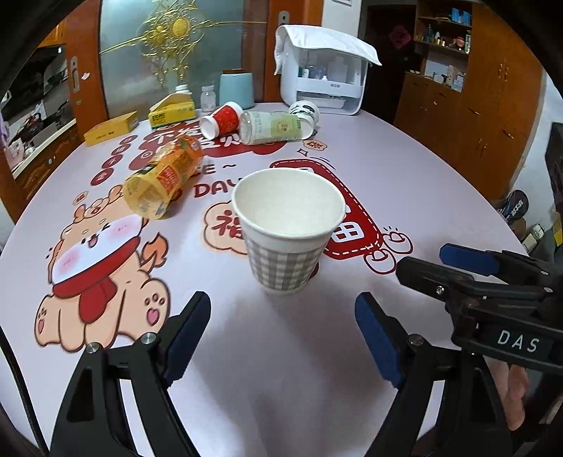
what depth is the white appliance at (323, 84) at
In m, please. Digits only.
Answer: 0.506
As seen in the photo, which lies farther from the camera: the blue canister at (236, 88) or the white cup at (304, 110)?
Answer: blue canister
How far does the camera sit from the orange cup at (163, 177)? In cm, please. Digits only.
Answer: 21.0
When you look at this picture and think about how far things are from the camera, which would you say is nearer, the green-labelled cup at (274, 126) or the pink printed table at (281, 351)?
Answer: pink printed table
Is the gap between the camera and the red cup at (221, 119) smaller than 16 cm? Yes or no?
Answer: no
